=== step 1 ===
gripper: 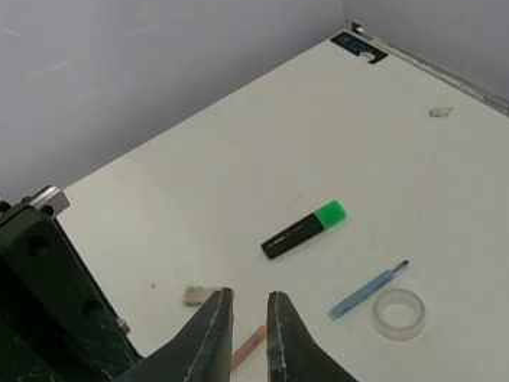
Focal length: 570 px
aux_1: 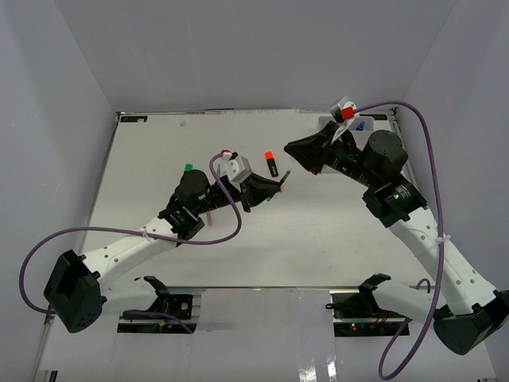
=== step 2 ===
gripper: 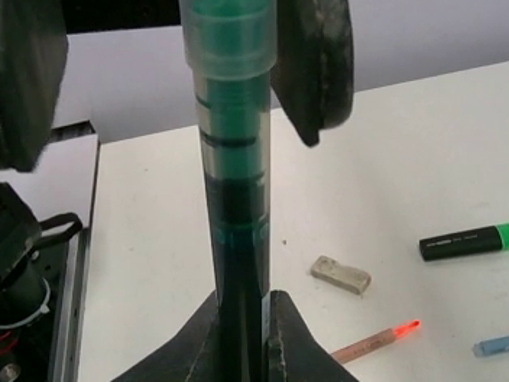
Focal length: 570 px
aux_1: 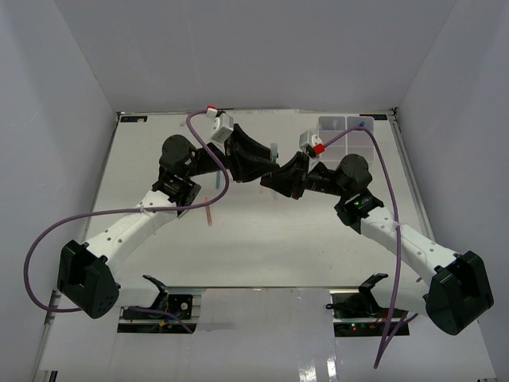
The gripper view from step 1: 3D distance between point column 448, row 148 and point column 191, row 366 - 676 millimetres
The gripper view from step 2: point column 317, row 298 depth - 519 millimetres
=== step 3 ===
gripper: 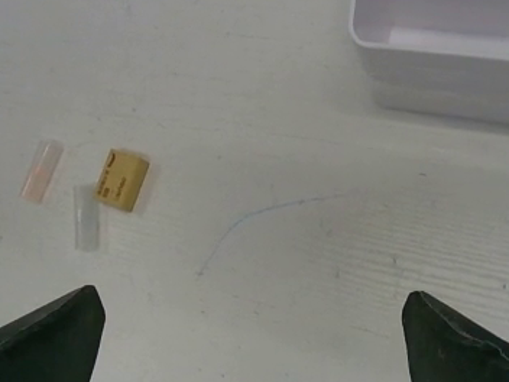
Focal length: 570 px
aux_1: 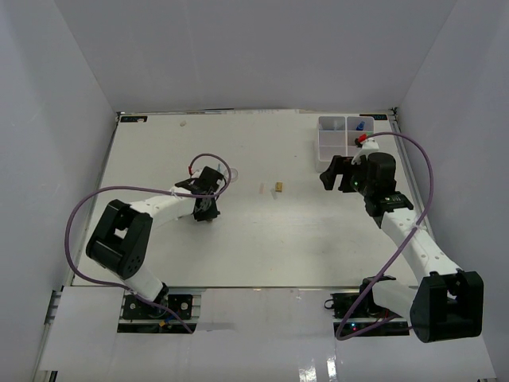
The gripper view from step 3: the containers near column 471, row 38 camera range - 301 millimetres
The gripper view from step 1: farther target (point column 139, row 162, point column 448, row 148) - Point column 139, row 162
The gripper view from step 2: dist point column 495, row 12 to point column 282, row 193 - 406 millimetres
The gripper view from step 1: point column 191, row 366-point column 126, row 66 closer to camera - Point column 191, row 366
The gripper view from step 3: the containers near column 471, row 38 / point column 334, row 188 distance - 106 millimetres
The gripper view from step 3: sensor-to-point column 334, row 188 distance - 307 millimetres
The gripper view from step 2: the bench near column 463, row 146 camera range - 652 millimetres
